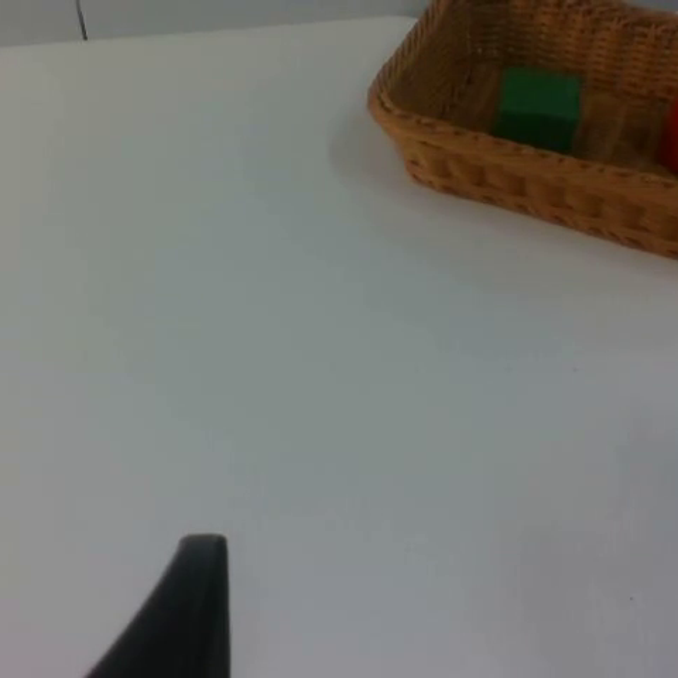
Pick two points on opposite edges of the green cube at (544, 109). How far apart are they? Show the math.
Real size ≈ 4.8 cm
Edges: (500, 101), (578, 116)
Size in the image = √((578 - 500)² + (116 - 101)²) = 79 px
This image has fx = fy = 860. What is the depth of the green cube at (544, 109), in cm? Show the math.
Distance = focal length · real size / size in the image = 860 · 4.8 / 79 = 52.3 cm
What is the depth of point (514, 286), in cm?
53.7
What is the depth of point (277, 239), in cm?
57.2
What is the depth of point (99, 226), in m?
0.588
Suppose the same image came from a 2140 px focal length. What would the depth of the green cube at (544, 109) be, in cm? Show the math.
Distance = focal length · real size / size in the image = 2140 · 4.8 / 79 = 130.0 cm
